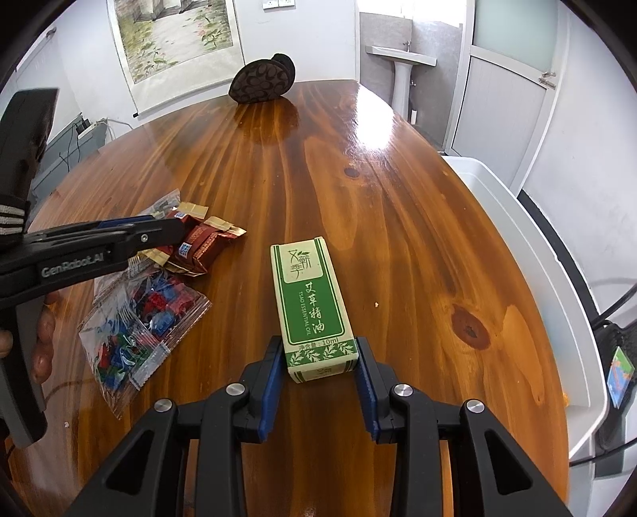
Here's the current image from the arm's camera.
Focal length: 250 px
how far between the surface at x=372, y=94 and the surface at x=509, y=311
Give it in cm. I'd say 48.3 cm.
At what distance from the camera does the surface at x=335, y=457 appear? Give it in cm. I'd estimate 10.1 cm.
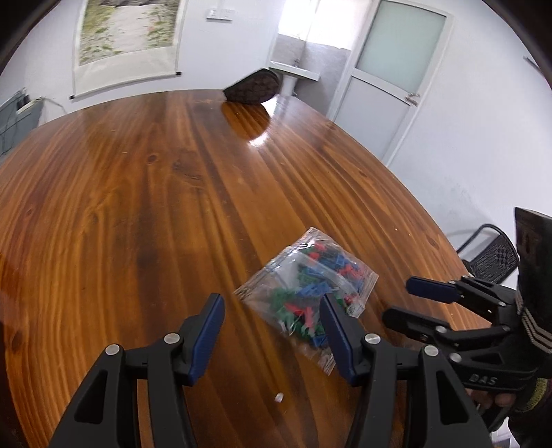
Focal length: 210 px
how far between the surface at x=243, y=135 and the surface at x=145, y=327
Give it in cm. I'd say 31.9 cm.
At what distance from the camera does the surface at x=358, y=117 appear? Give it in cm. I'd estimate 152.4 cm.
